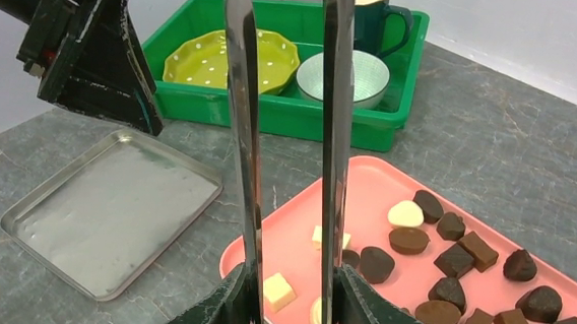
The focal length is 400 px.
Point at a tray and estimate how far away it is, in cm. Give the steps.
Position in the image: (102, 218)
Endpoints: (48, 268), (169, 147)
Size in pixels = √((169 − 48)² + (268 − 147)²) = 171 px
Real size ≈ 19.0 cm
Depth = focal length × real size / size in pixels = 400 × 19.0 / 171 = 44.4 cm
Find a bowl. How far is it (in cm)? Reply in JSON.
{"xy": [370, 70], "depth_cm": 49.0}
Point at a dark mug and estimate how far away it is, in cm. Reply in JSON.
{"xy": [375, 9], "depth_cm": 47.2}
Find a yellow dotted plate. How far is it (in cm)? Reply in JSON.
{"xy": [198, 63], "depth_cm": 59.5}
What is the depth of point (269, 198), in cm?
43.8
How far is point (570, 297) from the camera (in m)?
0.343
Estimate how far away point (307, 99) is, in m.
0.454
